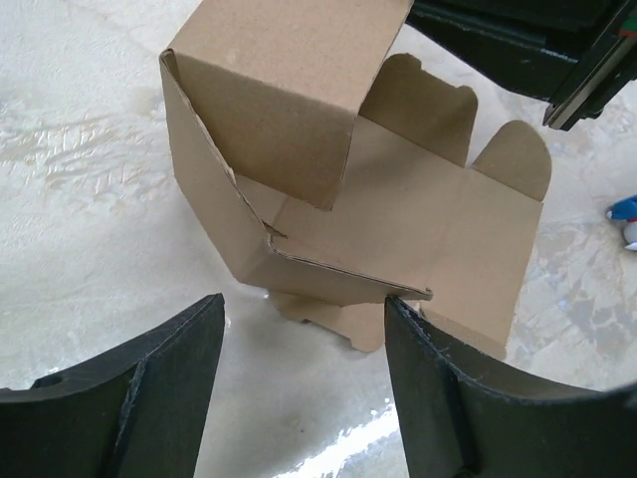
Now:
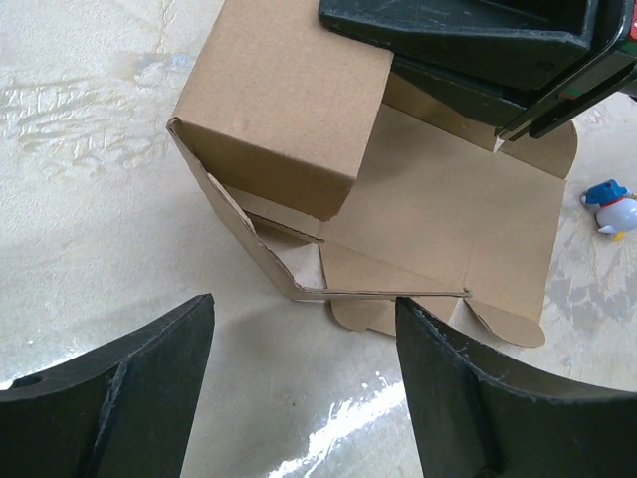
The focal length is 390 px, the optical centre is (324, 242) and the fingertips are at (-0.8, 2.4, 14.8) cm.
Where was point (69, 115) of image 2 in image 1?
[91, 152]
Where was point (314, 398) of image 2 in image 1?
[322, 425]
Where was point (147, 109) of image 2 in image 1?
[163, 142]
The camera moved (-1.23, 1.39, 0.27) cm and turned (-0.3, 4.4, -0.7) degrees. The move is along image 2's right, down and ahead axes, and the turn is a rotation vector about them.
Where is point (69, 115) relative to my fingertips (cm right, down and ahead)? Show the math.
Same point in image 1: (91, 152)
Lens distortion: small
Corrected for the turn = (91, 152) rotated by (0.3, -4.4, 0.7) degrees = (49, 142)
Disparity in y = 142 - 115 = 27 px
Pixels from centre = 142 - 242 = -100 px
Depth = (focal length * move down - pixels from centre * move ahead) / disparity = (390 * 1.39 - (-100) * 0.27) / 27 = (542.1 - (-27)) / 27 = 569.1 / 27 = 21.1 cm
Right of the camera ~ -14.1 cm
Down from the camera ~ -7.0 cm
From the fingertips = (right, down, depth) - fingertips = (-14.1, -7.0, 21.1) - (-0.8, 2.4, 14.8) = (-13.3, -9.4, 6.3) cm
Between the fingers? no
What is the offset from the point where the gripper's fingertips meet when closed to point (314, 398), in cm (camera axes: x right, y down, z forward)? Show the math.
Same point in image 1: (322, 425)
Lens distortion: small
Corrected for the turn = (322, 425) rotated by (0.3, -4.4, 0.7) degrees = (290, 423)
Disparity in y = 423 - 398 = 25 px
Pixels from centre = 423 - 242 = 181 px
Depth = (focal length * move down - pixels from centre * move ahead) / disparity = (390 * 1.39 - 181 * 0.27) / 25 = (542.1 - 48.87) / 25 = 493.23 / 25 = 19.7 cm
Right of the camera ~ -0.6 cm
Down from the camera ~ 8.0 cm
From the fingertips = (right, down, depth) - fingertips = (-0.6, 8.0, 19.7) - (-0.8, 2.4, 14.8) = (0.2, 5.6, 4.9) cm
Between the fingers? no
